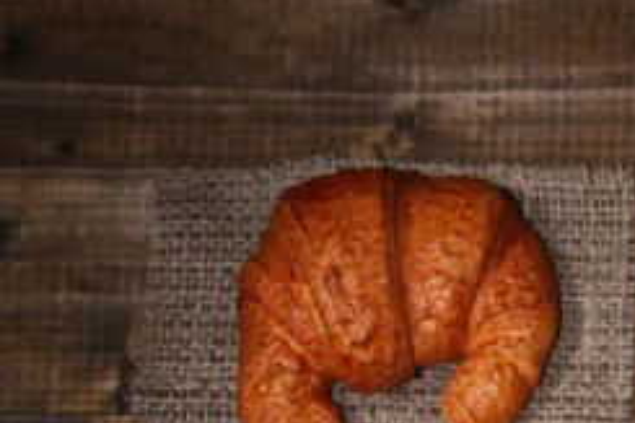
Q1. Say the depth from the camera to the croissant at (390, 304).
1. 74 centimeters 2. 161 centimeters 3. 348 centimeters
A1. 1.

